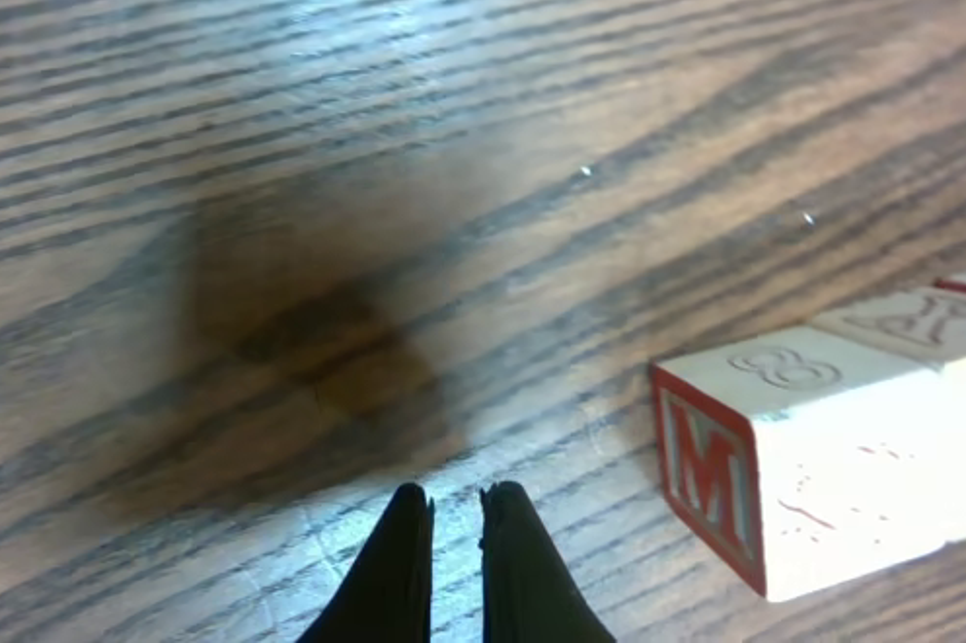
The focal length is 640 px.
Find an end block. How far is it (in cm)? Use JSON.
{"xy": [789, 468], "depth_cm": 8.8}
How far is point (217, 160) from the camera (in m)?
0.09
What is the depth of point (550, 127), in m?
0.10
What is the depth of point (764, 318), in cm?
11.6
